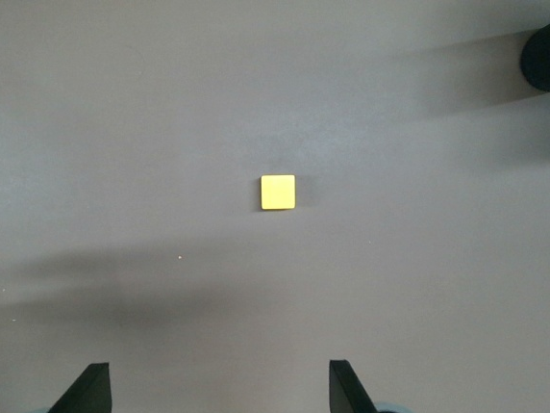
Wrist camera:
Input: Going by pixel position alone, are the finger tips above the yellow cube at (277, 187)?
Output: No.
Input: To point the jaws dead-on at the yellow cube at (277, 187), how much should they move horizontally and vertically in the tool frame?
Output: Move the gripper 0.063 m right and 0.081 m up.
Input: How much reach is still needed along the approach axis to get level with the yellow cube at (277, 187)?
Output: The yellow cube at (277, 187): 0.405 m.
